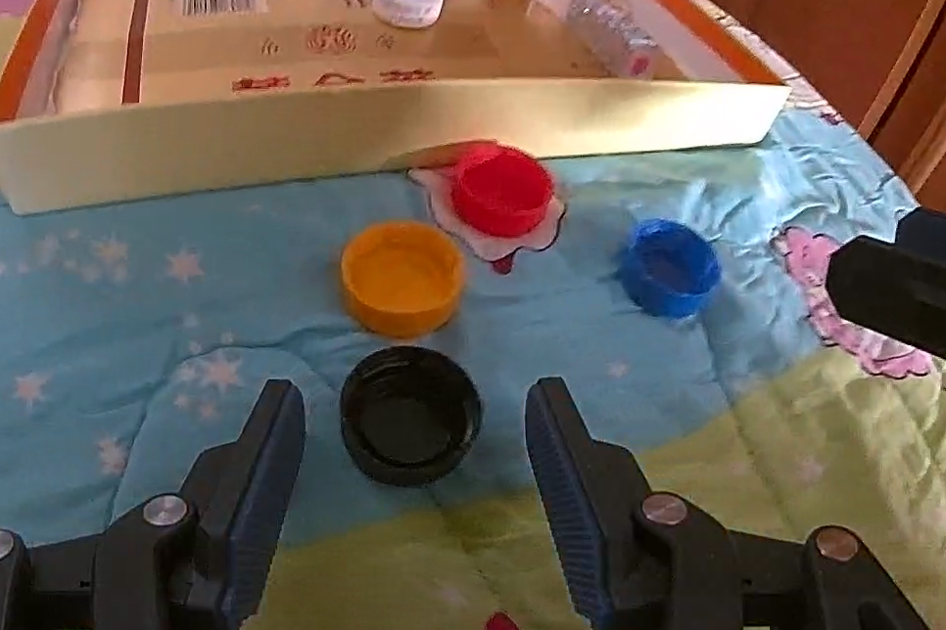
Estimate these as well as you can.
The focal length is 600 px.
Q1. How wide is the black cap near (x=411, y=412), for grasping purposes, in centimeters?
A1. Best guess: 3.1 cm.

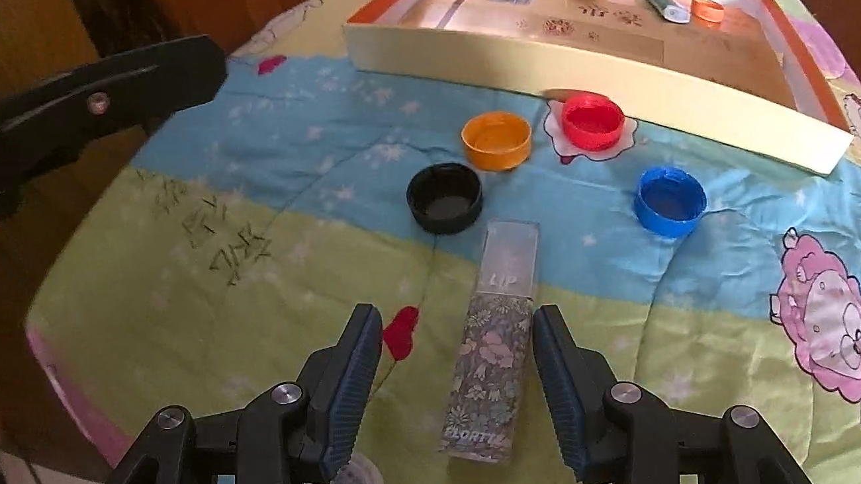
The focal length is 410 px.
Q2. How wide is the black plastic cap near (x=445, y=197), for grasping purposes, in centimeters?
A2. Best guess: 3.0 cm.

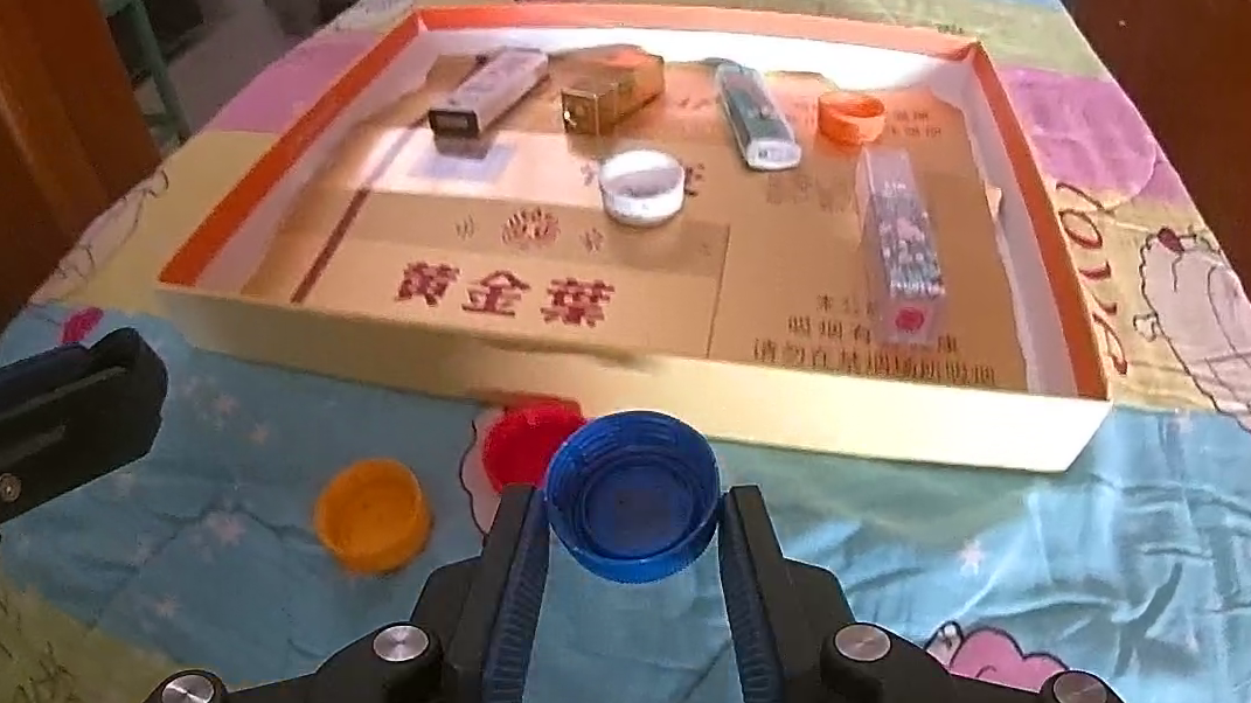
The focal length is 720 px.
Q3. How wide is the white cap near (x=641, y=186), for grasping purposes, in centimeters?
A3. Best guess: 3.1 cm.

